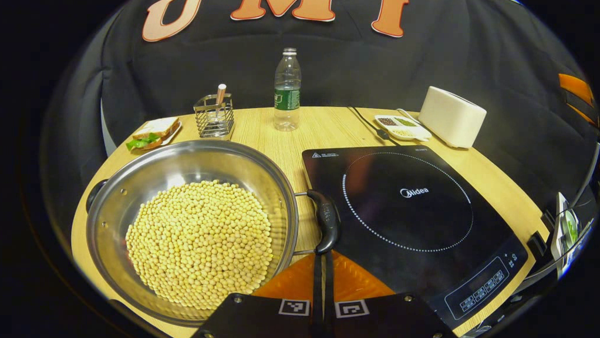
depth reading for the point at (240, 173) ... 27.3 cm
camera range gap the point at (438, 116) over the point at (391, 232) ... 26.6 cm
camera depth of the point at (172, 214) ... 22.1 cm
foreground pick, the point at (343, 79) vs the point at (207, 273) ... the point at (207, 273)
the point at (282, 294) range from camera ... 8.0 cm
